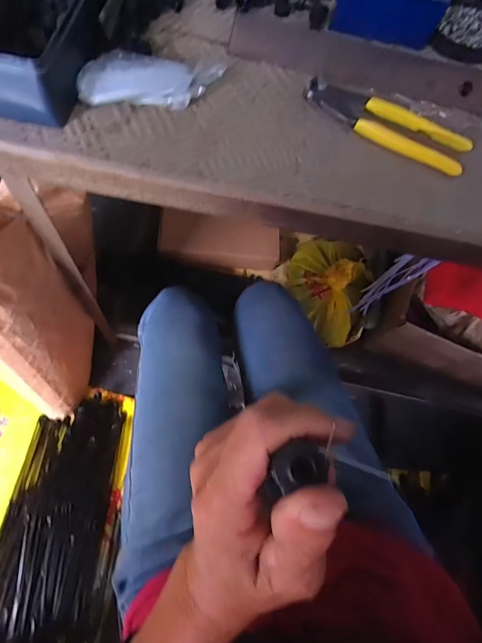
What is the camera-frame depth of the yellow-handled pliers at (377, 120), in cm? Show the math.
Edges: (307, 83), (468, 153)
Actual span parallel to the image plane ≈ 17.4 cm
Span in the image = √((468 − 307)² + (153 − 83)²) = 176 px
Focal length ≈ 370 px
Distance = focal length × actual span / span in the image = 370 × 17.4 / 176 = 36.6 cm
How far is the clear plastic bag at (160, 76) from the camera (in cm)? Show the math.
Edges: (77, 76), (219, 79)
Actual span parallel to the image plane ≈ 14.2 cm
Span in the image = √((219 − 77)² + (79 − 76)²) = 142 px
Distance = focal length × actual span / span in the image = 370 × 14.2 / 142 = 37.0 cm
